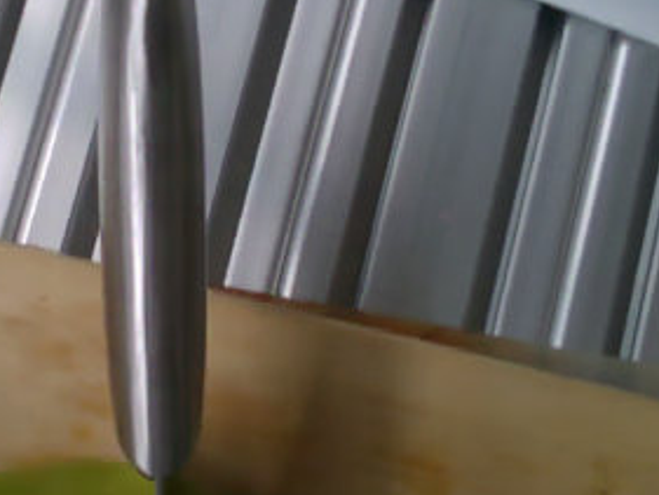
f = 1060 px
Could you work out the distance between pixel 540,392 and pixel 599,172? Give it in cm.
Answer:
7.4cm
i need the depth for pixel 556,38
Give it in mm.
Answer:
339mm
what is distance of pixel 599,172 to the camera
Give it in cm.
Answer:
33.2cm
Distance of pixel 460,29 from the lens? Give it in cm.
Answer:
33.3cm
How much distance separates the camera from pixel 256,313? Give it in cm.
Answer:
29.1cm
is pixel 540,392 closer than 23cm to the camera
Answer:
Nope
